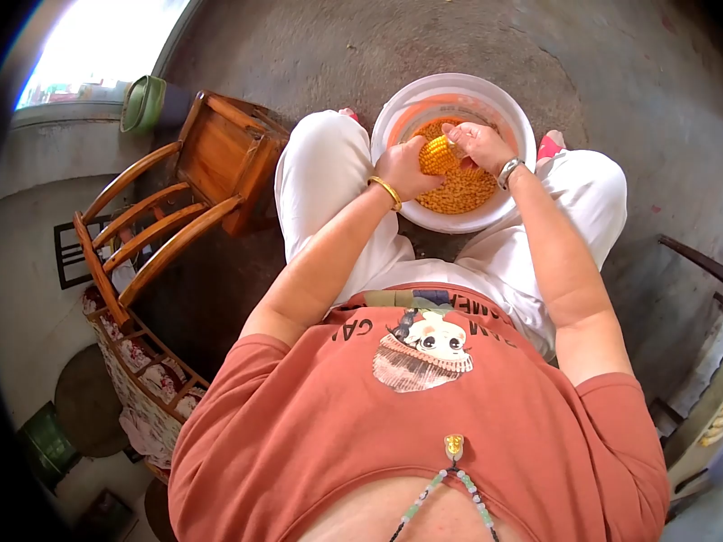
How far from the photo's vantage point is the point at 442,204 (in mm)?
674

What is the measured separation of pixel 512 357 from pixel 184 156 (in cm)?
90.8

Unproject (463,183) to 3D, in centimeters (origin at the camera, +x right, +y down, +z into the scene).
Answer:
(25.9, -23.1, 66.2)

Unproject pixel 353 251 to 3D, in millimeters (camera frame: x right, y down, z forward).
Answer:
(-10, -26, 371)

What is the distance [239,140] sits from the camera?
1.945 ft

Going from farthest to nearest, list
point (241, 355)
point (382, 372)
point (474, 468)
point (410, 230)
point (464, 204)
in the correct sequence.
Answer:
1. point (410, 230)
2. point (464, 204)
3. point (241, 355)
4. point (382, 372)
5. point (474, 468)

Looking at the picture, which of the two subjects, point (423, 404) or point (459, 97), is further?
point (459, 97)

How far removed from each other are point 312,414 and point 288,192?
31.5cm

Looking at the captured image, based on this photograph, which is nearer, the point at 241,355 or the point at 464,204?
the point at 241,355

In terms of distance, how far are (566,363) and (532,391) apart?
0.108 m

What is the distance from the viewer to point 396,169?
0.366 m

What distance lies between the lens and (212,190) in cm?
66.5

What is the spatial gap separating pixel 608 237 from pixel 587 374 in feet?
0.708

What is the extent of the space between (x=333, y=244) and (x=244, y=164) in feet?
1.398

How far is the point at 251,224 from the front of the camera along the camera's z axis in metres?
0.704

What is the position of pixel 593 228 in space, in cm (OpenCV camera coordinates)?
(31.4, -6.2, 28.0)

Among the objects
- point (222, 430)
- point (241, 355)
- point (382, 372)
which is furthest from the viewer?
point (241, 355)

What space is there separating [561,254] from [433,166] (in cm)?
22.0

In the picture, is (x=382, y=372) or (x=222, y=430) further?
(x=382, y=372)

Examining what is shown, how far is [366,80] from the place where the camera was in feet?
2.455

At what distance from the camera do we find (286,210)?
42.1 cm

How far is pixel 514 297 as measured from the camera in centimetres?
36.6

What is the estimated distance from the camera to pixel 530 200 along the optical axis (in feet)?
0.997
